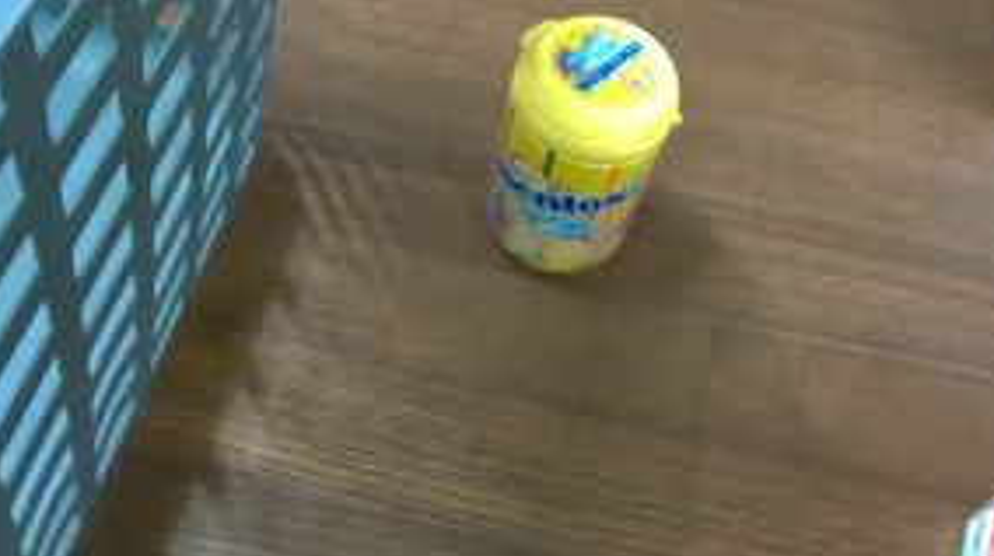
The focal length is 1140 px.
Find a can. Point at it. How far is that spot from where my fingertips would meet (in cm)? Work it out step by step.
Where the fingertips would meet: pixel (475, 526), depth ≈ 9.5 cm
Can: pixel (593, 117), depth ≈ 37.1 cm
Forward = object depth - fingertip depth = 37.1 - 9.5 = 27.6 cm
Right of the fingertips ≈ 3.5 cm
Down from the fingertips ≈ -3.6 cm
Total distance = √(forward² + right² + down²) = √(27.6² + 3.5² + (-3.6)²) = 28.1 cm
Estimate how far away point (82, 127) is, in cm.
20.5
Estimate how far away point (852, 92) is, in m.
0.524
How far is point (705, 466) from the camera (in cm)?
39.5
